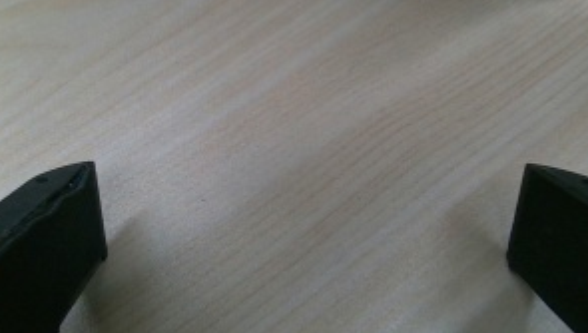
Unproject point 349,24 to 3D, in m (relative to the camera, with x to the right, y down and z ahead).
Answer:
(0.016, -0.042, 0.129)

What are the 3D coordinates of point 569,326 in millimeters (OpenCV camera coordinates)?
(47, 27, 77)

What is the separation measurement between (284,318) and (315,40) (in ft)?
0.252

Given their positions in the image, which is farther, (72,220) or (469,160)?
(469,160)

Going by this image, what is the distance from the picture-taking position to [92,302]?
0.301ft

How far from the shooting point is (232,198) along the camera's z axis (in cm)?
10.4

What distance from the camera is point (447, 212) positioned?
105 mm

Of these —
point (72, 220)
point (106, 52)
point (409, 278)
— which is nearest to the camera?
point (72, 220)

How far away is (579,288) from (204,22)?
110mm

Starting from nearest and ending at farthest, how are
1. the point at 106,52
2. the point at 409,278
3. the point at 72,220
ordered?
the point at 72,220 → the point at 409,278 → the point at 106,52

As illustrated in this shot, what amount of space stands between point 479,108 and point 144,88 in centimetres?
9.0

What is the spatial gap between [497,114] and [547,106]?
0.046ft

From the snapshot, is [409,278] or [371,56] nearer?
[409,278]

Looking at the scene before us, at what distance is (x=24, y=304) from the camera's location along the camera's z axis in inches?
2.41

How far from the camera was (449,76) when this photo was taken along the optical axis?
0.122 m

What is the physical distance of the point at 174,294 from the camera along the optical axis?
93 mm

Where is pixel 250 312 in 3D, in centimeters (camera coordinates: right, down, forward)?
(-1.0, 3.1, 9.3)

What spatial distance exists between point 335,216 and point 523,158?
0.166 ft

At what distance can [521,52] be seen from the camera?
12.7cm

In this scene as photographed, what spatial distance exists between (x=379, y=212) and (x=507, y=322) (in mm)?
35

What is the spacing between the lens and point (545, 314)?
0.316 ft

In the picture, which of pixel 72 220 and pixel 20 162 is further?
pixel 20 162

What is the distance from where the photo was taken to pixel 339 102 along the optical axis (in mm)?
117
